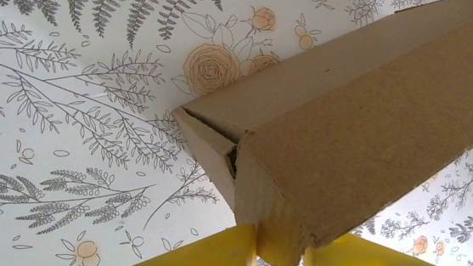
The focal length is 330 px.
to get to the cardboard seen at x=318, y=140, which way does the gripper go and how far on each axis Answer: Looks like 0.9 cm right, 3.0 cm up and 0.4 cm forward.
